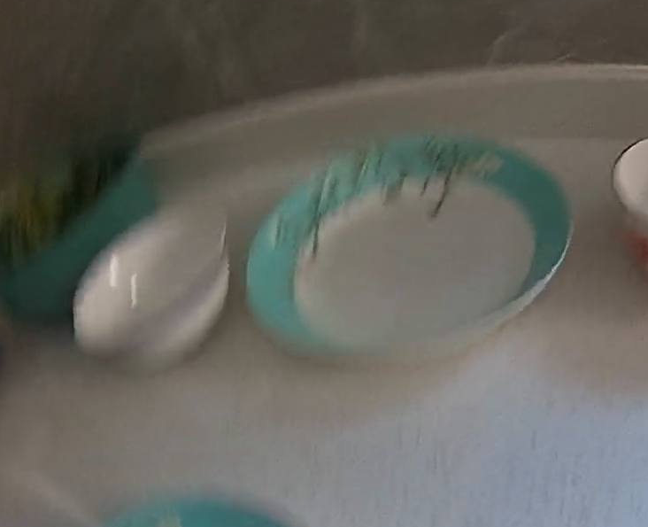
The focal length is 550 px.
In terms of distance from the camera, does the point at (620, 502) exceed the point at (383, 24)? no
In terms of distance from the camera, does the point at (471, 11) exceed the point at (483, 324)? yes
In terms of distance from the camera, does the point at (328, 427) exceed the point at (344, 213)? no
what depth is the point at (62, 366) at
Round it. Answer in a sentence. In this image, the depth of the point at (62, 366) is roughly 40 centimeters.
